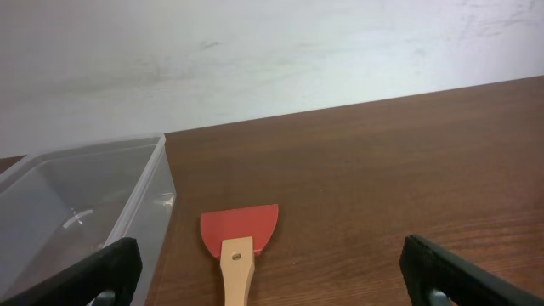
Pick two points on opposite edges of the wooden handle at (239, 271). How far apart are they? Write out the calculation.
Real span ≈ 3.2 cm
Edge pixels: (222, 271), (253, 271)
Span in the image = 253 − 222 = 31 px
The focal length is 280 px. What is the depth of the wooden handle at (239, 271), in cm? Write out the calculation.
Depth = focal length × real span ÷ span in the image = 280 × 3.2 ÷ 31 = 28.9 cm
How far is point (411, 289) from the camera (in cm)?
8.9
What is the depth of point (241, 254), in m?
0.29
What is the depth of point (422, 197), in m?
0.36
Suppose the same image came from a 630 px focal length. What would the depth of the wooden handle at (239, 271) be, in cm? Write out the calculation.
Depth = focal length × real span ÷ span in the image = 630 × 3.2 ÷ 31 = 65.0 cm
